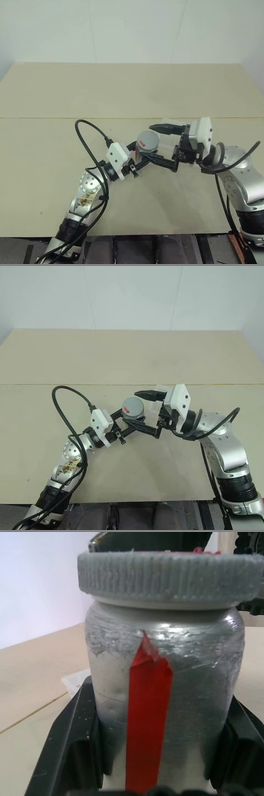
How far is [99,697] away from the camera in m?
0.063

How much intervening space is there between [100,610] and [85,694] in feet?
0.095

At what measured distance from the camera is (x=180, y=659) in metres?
0.054

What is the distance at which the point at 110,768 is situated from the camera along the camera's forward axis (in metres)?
0.070

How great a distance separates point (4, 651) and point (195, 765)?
2.012 feet

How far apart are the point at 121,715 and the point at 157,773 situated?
0.071 ft

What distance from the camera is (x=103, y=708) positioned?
0.205 ft

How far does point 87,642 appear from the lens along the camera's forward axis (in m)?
0.062

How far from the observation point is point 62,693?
1.013ft

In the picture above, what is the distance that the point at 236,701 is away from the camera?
0.072 m

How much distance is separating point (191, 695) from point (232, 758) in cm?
2.4

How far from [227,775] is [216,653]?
0.038 metres

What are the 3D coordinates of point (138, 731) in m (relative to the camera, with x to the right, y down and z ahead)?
(0.002, 0.018, 0.058)

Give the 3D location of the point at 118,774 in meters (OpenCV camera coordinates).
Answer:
(-0.004, 0.035, 0.068)

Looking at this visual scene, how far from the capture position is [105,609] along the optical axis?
5.8 centimetres

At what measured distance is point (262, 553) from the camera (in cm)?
9.2

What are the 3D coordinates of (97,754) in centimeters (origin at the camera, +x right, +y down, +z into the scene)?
(-1.0, 2.6, 6.2)

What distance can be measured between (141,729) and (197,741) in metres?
0.017
